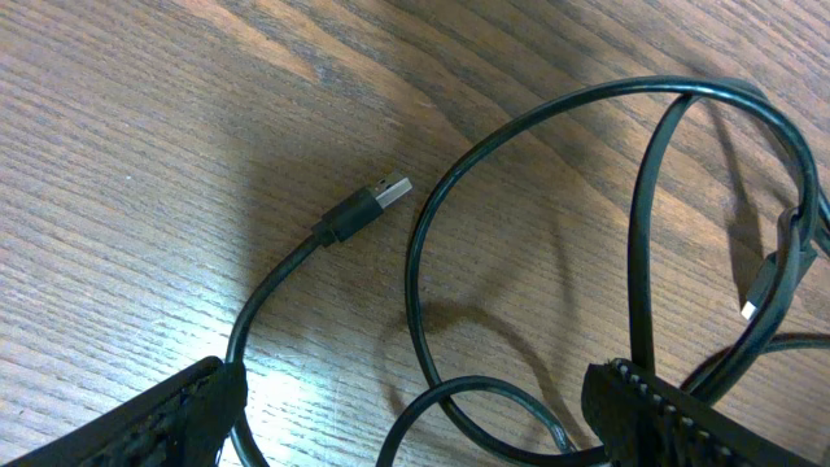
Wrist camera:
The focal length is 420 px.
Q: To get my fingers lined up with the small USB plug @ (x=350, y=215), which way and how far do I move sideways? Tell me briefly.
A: 2.2 centimetres left or so.
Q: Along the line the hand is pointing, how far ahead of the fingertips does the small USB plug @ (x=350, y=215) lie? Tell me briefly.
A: Approx. 6.0 centimetres.
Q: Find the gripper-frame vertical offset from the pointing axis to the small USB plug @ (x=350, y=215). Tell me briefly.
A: A correction of 1.5 centimetres up.
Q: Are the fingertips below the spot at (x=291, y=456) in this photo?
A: No.
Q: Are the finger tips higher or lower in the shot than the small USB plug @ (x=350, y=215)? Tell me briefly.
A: The finger tips are lower in the shot.
